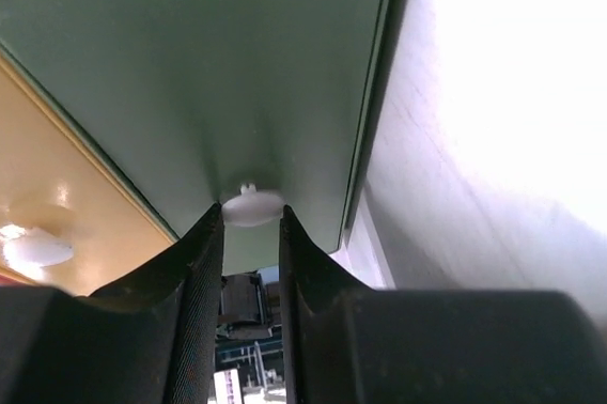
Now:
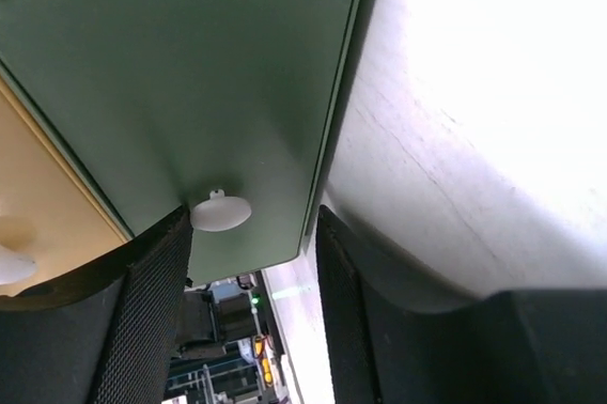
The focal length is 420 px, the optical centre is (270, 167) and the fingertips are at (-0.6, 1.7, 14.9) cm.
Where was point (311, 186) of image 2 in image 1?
[348, 181]
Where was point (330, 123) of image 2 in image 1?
[366, 115]
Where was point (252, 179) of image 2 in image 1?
[289, 172]
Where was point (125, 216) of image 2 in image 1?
[159, 208]
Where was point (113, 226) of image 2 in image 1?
[147, 216]
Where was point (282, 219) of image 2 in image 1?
[321, 213]
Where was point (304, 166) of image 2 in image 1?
[340, 159]
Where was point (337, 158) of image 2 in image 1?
[374, 156]
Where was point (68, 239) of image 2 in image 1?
[104, 228]
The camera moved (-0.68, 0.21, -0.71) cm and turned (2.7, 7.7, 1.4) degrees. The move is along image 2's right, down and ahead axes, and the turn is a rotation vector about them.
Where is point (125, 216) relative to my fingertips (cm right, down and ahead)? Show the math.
Match in image 1: (159, 208)
Lens distortion: small
Corrected for the turn = (159, 208) rotated by (-2.7, -7.7, -1.4) degrees = (96, 234)
Shift in x = 96 − 125 = -29 px
Pixels from centre = 96 − 270 = -174 px
Depth = (focal length × move right − pixels from centre × move ahead) / shift = (420 × (-0.68) − (-174) × (-0.71)) / (-29) = (-285.6 − 123.54) / (-29) = -409.14 / (-29) = 14.1 cm
Right of the camera = (x − centre x) × depth / focal length = (125 − 270) × 14.1 / 420 = -4.9 cm
Down from the camera = (y − centre y) × depth / focal length = (216 − 167) × 14.1 / 420 = 1.6 cm
Offset = (right, down, depth) − fingertips = (-4.9, 1.6, 14.1) − (-0.6, 1.7, 14.9) = (-4.3, -0.1, -0.8) cm
Would closing now pinch that exact spot? maybe
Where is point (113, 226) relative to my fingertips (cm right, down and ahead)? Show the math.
Match in image 1: (147, 216)
Lens distortion: small
Corrected for the turn = (147, 216) rotated by (-2.7, -7.7, -1.4) degrees = (83, 243)
Shift in x = 83 − 113 = -30 px
Pixels from centre = 83 − 270 = -187 px
Depth = (focal length × move right − pixels from centre × move ahead) / shift = (420 × (-0.68) − (-187) × (-0.71)) / (-30) = (-285.6 − 132.77) / (-30) = -418.37 / (-30) = 13.9 cm
Right of the camera = (x − centre x) × depth / focal length = (113 − 270) × 13.9 / 420 = -5.2 cm
Down from the camera = (y − centre y) × depth / focal length = (226 − 167) × 13.9 / 420 = 2.0 cm
Offset = (right, down, depth) − fingertips = (-5.2, 2.0, 13.9) − (-0.6, 1.7, 14.9) = (-4.6, 0.3, -1.0) cm
Would closing now pinch that exact spot? maybe
